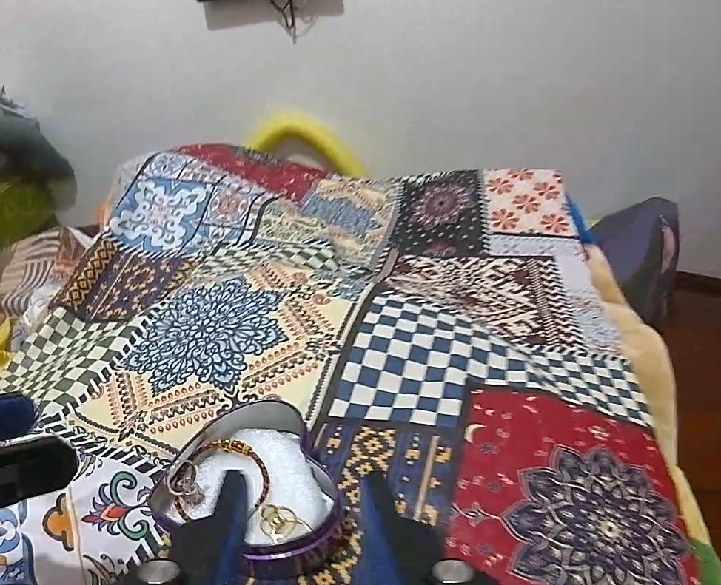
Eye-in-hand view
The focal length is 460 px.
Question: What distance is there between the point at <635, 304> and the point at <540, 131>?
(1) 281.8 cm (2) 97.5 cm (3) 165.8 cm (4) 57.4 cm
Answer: 4

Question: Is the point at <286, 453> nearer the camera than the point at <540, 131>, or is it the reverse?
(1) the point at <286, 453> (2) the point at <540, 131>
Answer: 1

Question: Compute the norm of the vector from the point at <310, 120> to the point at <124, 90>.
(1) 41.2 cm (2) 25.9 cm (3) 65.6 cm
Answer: 3

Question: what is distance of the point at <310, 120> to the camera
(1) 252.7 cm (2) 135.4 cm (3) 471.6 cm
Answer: 2

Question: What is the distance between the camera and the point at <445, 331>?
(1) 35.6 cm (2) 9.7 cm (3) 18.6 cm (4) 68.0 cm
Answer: 1

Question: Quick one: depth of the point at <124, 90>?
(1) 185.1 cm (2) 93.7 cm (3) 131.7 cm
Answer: 3

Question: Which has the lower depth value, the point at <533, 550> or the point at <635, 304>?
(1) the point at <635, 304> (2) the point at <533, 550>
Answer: 2

